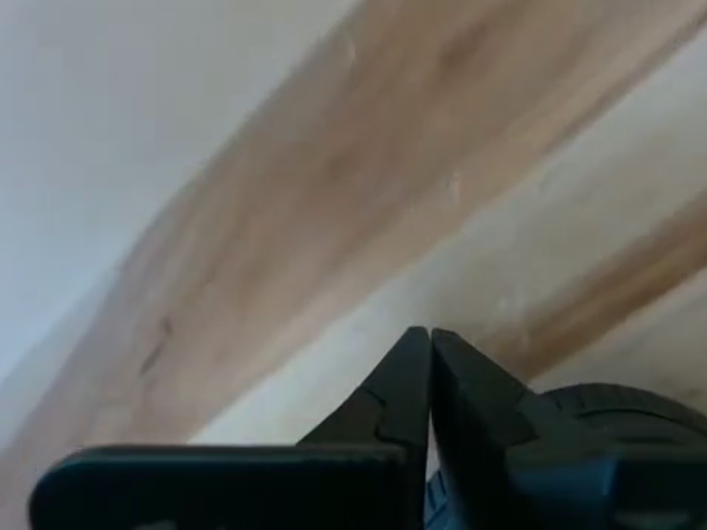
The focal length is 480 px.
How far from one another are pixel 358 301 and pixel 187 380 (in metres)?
0.05

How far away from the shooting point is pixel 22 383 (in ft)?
0.41

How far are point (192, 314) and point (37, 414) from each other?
54mm

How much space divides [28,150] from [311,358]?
71 mm

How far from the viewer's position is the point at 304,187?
9.6 cm

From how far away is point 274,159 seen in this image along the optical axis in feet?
0.31

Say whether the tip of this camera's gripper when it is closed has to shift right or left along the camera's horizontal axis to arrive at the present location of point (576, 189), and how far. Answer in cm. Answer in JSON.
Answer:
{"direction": "right", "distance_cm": 2.5}

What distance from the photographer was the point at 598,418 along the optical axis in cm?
10.4

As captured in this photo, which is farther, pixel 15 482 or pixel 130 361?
pixel 15 482

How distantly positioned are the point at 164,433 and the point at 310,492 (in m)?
0.11

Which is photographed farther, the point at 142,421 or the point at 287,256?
the point at 142,421

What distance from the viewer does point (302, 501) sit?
3.6cm

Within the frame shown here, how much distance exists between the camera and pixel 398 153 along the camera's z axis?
0.09 m

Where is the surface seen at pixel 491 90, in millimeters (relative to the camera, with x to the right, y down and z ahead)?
(25, -32, 85)

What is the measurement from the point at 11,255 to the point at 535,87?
0.370 ft

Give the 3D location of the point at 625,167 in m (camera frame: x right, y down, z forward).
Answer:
(0.053, -0.019, 0.089)

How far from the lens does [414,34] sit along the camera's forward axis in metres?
0.08

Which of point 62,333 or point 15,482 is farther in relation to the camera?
point 15,482

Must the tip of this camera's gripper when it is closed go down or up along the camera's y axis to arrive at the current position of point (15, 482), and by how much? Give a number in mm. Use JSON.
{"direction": "down", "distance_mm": 41}

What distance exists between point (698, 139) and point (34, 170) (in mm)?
129

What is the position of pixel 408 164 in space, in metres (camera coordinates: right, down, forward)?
(0.011, -0.020, 0.092)

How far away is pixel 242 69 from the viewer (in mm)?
87

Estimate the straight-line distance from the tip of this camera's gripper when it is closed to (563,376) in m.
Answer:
0.03

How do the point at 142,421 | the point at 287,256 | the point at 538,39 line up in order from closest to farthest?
the point at 538,39 → the point at 287,256 → the point at 142,421

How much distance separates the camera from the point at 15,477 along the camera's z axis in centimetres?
13.9

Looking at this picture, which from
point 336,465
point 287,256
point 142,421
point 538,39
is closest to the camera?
point 336,465

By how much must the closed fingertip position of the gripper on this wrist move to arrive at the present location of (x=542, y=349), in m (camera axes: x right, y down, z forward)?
(0.025, 0.000, 0.000)
